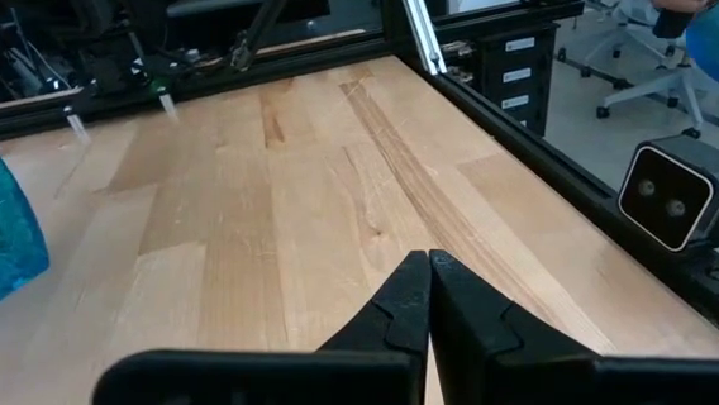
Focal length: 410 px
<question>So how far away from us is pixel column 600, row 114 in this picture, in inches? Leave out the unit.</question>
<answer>79.2</answer>
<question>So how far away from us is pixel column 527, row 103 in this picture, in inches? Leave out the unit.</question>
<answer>25.3</answer>
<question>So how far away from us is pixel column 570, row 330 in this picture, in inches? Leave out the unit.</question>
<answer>7.5</answer>
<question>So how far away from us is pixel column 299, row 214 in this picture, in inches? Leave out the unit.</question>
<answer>11.7</answer>
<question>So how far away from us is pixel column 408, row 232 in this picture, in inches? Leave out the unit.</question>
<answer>10.4</answer>
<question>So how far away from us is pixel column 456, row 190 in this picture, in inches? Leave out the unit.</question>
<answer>11.6</answer>
